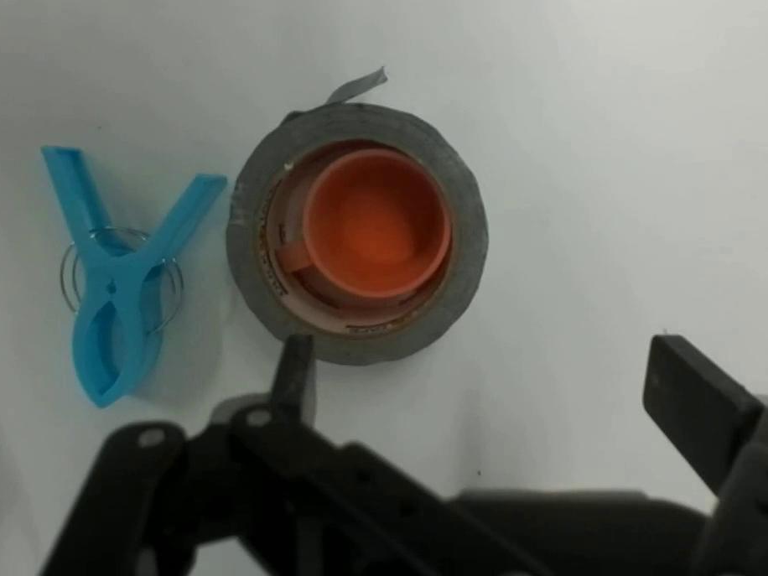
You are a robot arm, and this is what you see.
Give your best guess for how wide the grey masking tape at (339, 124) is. 0.100m.
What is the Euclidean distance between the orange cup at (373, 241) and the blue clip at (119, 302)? 0.118m.
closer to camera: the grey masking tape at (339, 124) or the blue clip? The grey masking tape.
